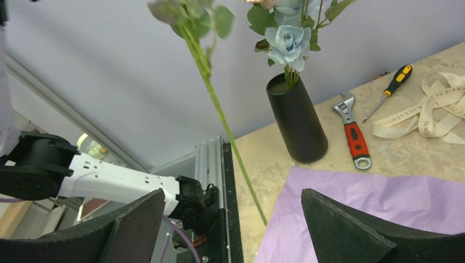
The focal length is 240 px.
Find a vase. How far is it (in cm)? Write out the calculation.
Position in the image: (301, 129)
Edge pixels: (278, 125), (314, 110)
Size in pixels = √((314 − 278)² + (125 − 110)²) = 39 px
Real size ≈ 8.1 cm
Distance from the camera = focal length × real size ÷ size in pixels = 240 × 8.1 ÷ 39 = 49.8 cm
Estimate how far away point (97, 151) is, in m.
0.74
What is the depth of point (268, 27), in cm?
36.1
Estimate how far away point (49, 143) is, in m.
0.38
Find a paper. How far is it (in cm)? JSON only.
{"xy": [419, 202], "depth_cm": 40.1}
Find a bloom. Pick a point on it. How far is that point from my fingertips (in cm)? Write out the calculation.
Where the fingertips would meet: at (232, 193), depth ≈ 14.6 cm
Bloom: at (288, 38), depth ≈ 35.8 cm
Forward = object depth − fingertip depth = 35.8 − 14.6 = 21.2 cm
Right of the fingertips ≈ 8.0 cm
Down from the fingertips ≈ -18.2 cm
Distance = √(forward² + right² + down²) = √(21.2² + 8.0² + (-18.2)²) = 29.1 cm
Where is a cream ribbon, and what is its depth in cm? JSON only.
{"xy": [443, 84], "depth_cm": 54.0}
